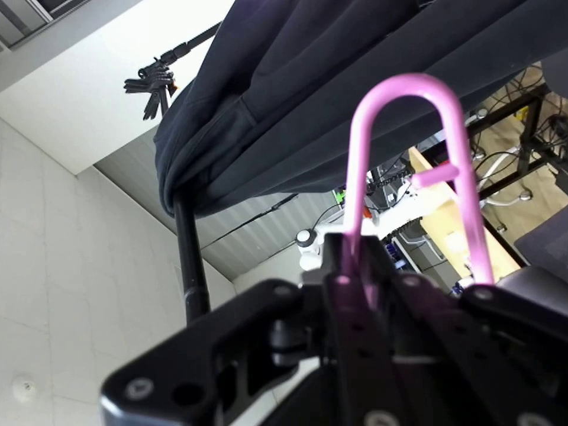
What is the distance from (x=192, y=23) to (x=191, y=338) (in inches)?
111.71

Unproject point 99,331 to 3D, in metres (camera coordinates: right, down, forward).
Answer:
(-1.029, 0.661, 2.392)

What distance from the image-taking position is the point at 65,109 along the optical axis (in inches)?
107.95

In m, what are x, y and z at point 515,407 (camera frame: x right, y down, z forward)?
(0.039, 0.033, 0.074)

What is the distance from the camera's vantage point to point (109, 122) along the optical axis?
290.3cm

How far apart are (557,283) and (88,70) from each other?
267.2cm

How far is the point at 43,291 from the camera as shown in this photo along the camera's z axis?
2.15 meters

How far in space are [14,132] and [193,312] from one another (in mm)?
2908

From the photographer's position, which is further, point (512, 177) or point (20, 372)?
point (512, 177)

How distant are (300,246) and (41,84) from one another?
6.014ft

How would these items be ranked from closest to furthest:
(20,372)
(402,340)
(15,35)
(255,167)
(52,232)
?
(402,340)
(255,167)
(20,372)
(52,232)
(15,35)

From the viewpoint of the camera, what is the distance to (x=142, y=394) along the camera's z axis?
0.270 feet

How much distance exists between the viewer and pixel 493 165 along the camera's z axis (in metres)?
2.88

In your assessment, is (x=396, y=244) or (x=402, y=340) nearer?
(x=402, y=340)

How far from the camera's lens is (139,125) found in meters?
2.99

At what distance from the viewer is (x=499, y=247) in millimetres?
1786

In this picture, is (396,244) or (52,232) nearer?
(52,232)

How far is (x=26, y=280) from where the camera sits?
2092 millimetres

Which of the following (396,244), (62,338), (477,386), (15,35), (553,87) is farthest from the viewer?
(396,244)

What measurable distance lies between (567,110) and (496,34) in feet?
7.12

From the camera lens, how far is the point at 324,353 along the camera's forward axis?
0.358ft

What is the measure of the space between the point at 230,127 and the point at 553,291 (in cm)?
67.0

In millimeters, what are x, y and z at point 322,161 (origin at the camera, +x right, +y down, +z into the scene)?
(45, -60, 508)
